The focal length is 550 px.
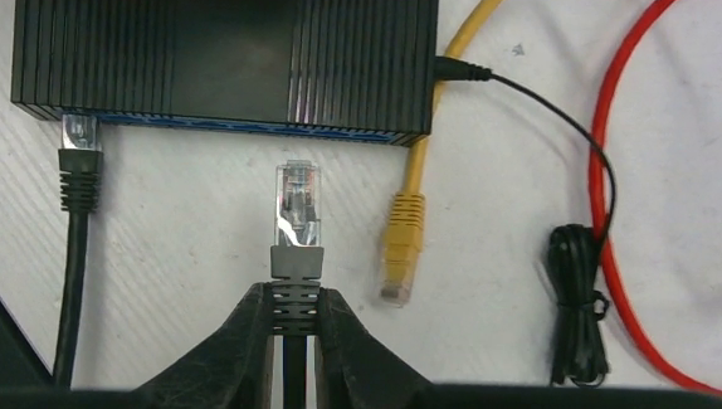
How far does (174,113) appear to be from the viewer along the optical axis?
176 millimetres

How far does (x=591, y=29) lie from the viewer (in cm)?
23.8

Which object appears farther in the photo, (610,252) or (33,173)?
(610,252)

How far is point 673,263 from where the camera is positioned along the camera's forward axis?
24.5 cm

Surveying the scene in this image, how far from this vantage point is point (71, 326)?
17.9cm

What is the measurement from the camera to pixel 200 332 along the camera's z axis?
0.656 ft

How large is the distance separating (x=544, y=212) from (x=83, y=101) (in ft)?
0.588

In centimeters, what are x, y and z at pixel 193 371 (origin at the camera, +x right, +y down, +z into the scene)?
(-2.6, 2.6, 8.2)

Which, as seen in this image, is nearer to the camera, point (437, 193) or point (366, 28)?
point (366, 28)

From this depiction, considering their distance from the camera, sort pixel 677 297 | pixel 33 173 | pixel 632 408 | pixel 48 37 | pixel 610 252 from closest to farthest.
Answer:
pixel 632 408, pixel 48 37, pixel 33 173, pixel 610 252, pixel 677 297

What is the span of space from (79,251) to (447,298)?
0.460 feet

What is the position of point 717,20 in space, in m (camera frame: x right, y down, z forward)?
(0.151, -0.078, 0.251)

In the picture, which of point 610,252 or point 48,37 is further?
point 610,252

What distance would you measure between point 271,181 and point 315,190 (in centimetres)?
7.3

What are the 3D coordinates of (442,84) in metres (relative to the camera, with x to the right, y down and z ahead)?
(0.031, -0.047, 0.221)

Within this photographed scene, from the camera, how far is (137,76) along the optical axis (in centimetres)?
17.4

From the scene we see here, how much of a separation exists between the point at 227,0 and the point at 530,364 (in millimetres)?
182

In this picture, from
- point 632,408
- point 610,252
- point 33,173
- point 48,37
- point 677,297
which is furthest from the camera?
point 677,297

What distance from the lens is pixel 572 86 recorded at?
0.236 m

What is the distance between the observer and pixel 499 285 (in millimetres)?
227

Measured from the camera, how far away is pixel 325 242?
21.2cm

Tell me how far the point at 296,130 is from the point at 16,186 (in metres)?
0.104

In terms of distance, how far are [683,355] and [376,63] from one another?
183 mm
